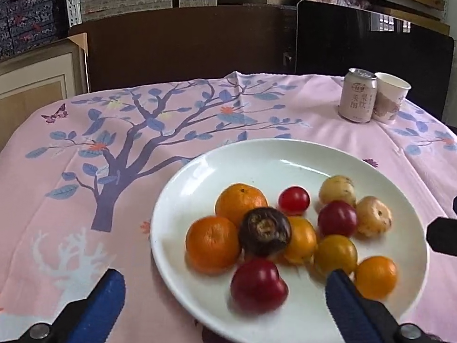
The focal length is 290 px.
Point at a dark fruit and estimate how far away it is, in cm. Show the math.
Position in the image: (266, 228)
Opposite edges: (239, 232), (290, 232)
Apparent size = 290 - 239 = 51 px
True size ≈ 3.8 cm
Depth = focal length × true size / apparent size = 290 × 3.8 / 51 = 21.6 cm
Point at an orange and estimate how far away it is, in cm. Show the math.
Position in the image: (211, 240)
Opposite edges: (212, 216), (212, 273)
Apparent size = 273 - 216 = 57 px
True size ≈ 4.5 cm
Depth = focal length × true size / apparent size = 290 × 4.5 / 57 = 22.9 cm
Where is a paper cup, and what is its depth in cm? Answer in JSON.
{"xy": [392, 89], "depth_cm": 42.0}
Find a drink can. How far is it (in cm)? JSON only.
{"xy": [359, 85], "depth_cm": 42.7}
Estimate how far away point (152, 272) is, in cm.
23.7
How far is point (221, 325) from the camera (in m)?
0.170
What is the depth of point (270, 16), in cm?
100.5
